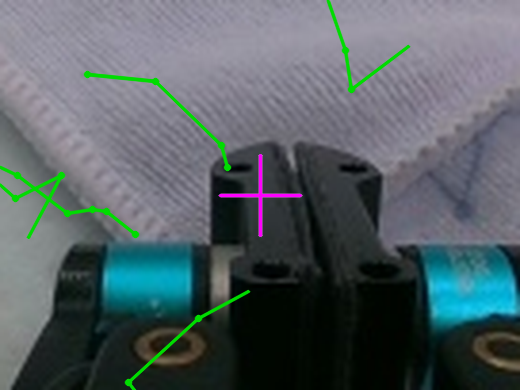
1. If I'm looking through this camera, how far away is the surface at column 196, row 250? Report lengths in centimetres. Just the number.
8.6
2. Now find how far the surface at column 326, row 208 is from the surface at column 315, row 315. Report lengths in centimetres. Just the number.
1.3
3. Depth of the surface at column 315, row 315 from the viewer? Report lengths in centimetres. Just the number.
8.2
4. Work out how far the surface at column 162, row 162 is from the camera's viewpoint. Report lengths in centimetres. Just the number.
11.2
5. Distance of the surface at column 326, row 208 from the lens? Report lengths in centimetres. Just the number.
9.0
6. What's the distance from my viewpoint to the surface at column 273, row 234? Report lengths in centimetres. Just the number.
8.5
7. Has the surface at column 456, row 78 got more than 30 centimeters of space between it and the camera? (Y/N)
N
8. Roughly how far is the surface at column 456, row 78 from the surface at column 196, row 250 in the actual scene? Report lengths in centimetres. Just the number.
5.3
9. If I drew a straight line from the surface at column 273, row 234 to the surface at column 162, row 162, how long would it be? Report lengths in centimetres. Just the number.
3.2
